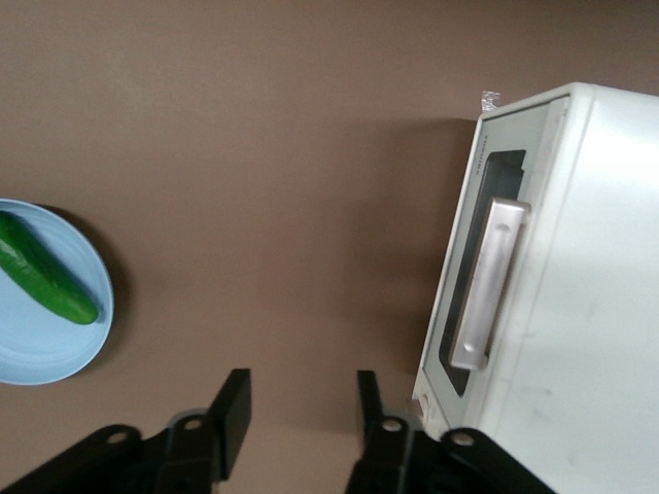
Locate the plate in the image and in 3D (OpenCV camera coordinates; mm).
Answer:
[62,351], at (-344, 132, 497)

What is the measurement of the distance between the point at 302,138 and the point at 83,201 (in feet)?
0.888

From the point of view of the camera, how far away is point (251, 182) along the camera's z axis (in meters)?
0.470

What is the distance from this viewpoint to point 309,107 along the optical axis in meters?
0.455

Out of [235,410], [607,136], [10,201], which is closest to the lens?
[235,410]

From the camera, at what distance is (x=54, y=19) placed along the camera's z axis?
1.411ft

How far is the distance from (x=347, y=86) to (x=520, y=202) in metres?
0.253

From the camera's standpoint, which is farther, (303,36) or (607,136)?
(303,36)

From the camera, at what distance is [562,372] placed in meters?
0.292

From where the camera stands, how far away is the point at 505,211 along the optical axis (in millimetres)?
289

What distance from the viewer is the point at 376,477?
0.079 metres

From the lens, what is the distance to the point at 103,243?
0.479m

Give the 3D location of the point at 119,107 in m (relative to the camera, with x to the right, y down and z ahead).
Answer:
(-0.245, -0.160, 0.449)

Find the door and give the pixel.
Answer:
(465, 270)

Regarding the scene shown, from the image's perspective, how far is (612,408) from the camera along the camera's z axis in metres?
0.299

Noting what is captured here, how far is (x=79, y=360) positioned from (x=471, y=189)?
0.512m

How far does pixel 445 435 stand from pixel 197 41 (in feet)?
1.551

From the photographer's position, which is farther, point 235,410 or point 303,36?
point 303,36

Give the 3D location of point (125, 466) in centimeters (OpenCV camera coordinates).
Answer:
(-5.2, 5.4, 9.7)
